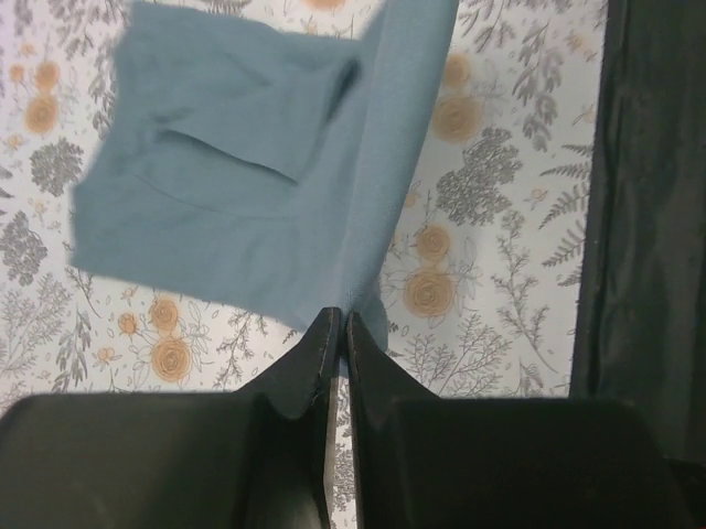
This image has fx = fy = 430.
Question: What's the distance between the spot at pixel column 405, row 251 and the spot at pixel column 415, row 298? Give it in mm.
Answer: About 39mm

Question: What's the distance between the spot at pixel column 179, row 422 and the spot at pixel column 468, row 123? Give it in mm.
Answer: About 367mm

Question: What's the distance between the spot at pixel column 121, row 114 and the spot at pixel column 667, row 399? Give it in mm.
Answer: About 529mm

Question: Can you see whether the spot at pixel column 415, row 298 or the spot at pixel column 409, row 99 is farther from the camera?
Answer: The spot at pixel column 415, row 298

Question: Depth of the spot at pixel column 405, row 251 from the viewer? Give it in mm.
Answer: About 358mm

